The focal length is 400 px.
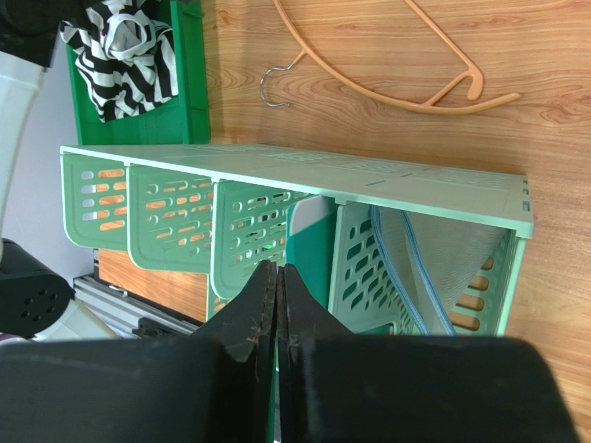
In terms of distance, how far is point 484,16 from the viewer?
1.280ft

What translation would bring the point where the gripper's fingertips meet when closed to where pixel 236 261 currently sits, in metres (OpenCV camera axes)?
(-0.034, 0.010, 0.120)

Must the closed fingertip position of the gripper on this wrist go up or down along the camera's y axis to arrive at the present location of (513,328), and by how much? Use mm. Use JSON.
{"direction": "down", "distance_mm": 96}

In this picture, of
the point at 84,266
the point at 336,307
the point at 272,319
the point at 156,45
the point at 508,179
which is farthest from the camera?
the point at 84,266

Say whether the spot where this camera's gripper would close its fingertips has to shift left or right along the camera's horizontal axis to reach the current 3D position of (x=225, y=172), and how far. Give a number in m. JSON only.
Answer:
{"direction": "left", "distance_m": 0.035}

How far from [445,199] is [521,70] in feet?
0.868

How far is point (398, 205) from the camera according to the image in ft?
0.603

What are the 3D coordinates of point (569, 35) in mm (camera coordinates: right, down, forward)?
(245, -166, 362)

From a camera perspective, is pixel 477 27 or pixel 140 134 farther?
pixel 140 134

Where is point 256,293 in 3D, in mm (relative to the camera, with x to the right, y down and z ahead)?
(-10, 19, 103)

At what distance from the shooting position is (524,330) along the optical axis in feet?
1.378

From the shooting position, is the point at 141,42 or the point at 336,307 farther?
the point at 141,42

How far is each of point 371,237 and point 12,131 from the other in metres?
0.286

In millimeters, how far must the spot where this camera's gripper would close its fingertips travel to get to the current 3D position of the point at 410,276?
109

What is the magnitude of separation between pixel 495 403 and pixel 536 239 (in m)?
0.432

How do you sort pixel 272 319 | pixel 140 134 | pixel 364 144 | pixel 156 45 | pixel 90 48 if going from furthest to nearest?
pixel 140 134
pixel 156 45
pixel 90 48
pixel 364 144
pixel 272 319

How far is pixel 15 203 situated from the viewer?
2.214 ft

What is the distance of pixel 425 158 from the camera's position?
43.9 cm

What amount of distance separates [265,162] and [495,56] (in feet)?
0.860

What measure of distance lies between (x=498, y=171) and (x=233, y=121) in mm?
341

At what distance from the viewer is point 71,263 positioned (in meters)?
0.792

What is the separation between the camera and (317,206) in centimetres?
19.3

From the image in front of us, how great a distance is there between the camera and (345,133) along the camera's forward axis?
18.82 inches

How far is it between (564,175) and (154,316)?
0.638m

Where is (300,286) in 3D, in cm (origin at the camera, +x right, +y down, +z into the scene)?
(0.1, 1.8, 11.0)

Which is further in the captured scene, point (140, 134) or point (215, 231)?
point (140, 134)

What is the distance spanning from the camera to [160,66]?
1.906 ft
